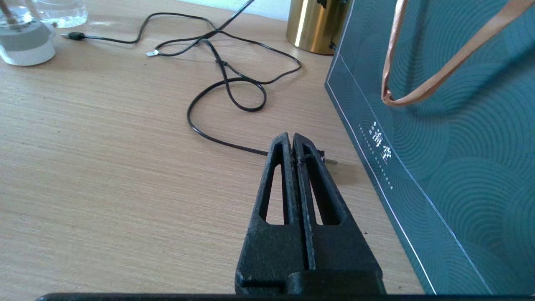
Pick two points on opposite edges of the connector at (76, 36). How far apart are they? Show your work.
True span ~ 3.8 cm
Endpoints: (62, 36), (85, 36)
Span in pixels = 85 - 62 = 23 px
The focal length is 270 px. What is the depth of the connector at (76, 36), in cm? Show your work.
Distance = focal length * true span / span in pixels = 270 * 3.8 / 23 = 44.6 cm
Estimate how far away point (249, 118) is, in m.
0.344
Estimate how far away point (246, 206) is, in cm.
25.6
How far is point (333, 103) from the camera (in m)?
0.375
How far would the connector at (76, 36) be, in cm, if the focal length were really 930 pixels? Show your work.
Distance = focal length * true span / span in pixels = 930 * 3.8 / 23 = 153.7 cm
